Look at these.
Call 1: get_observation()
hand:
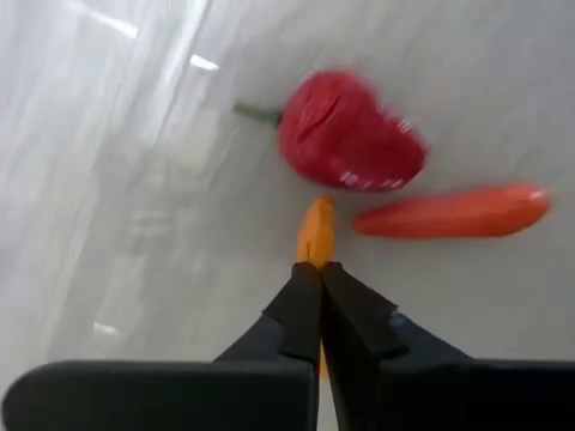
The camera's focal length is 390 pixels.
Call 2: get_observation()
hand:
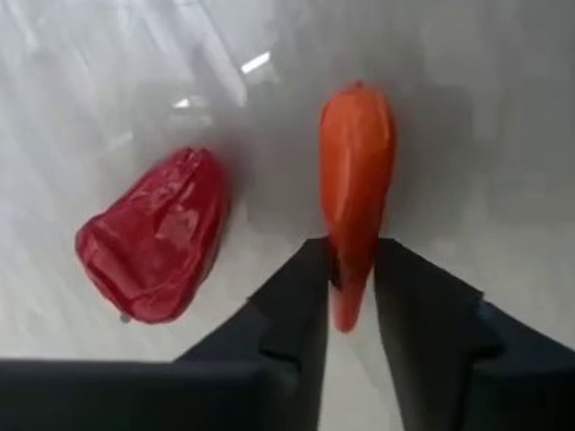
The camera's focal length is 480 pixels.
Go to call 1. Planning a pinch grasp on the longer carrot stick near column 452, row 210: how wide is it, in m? 0.013 m
